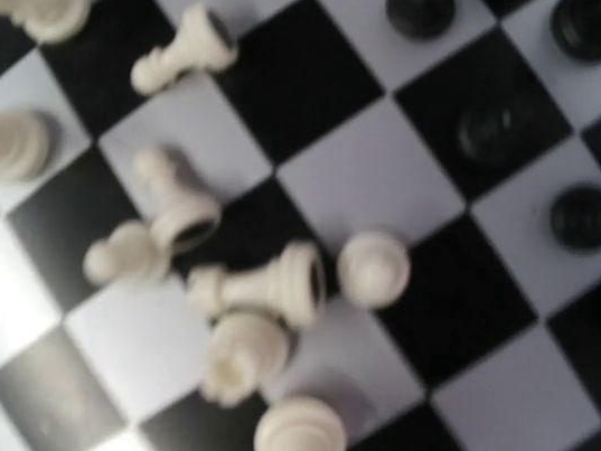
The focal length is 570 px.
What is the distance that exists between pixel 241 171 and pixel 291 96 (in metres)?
0.021

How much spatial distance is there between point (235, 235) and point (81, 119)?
0.049m

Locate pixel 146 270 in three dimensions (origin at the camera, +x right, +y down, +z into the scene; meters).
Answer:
(-0.034, 0.010, 0.124)

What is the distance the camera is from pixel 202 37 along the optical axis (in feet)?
0.382

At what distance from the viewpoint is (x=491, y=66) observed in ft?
0.410

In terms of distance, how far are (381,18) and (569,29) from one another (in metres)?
0.044

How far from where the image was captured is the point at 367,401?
0.128 metres

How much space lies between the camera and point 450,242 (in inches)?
4.97

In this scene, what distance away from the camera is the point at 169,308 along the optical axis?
13.2 centimetres

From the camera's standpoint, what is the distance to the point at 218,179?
0.131m

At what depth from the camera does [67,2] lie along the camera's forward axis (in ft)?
0.419

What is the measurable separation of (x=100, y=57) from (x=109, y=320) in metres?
0.065

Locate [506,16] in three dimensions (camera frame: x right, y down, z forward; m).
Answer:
(0.048, -0.049, 0.125)

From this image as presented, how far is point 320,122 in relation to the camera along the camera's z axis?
129 millimetres

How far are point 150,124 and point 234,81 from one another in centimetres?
2.3

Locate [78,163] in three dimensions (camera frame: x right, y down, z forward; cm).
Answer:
(-5.4, -1.5, 13.5)

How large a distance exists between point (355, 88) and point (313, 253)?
0.128ft

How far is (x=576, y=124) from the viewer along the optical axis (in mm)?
123
